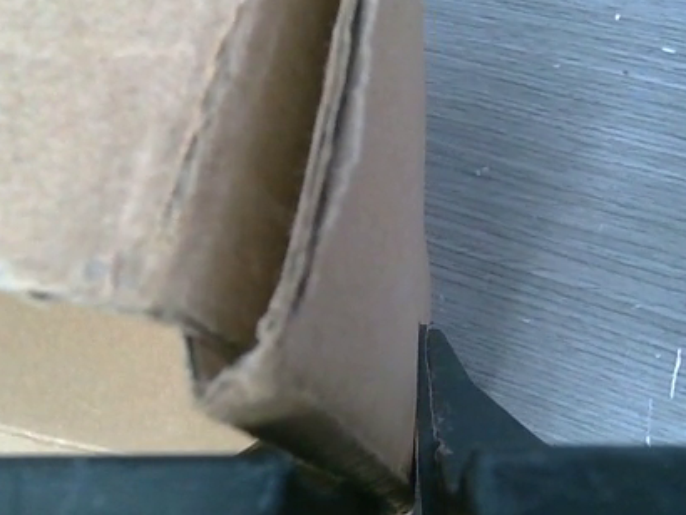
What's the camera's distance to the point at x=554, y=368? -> About 22.5 centimeters.
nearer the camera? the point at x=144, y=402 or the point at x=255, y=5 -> The point at x=255, y=5.
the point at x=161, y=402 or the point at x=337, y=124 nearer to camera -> The point at x=337, y=124.
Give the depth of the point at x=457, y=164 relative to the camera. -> About 24.2 centimeters.
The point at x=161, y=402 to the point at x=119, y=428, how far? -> About 1.7 centimeters.
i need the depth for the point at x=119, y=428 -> About 23.7 centimeters.
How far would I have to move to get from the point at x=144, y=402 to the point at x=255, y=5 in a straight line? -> About 20.3 centimeters.
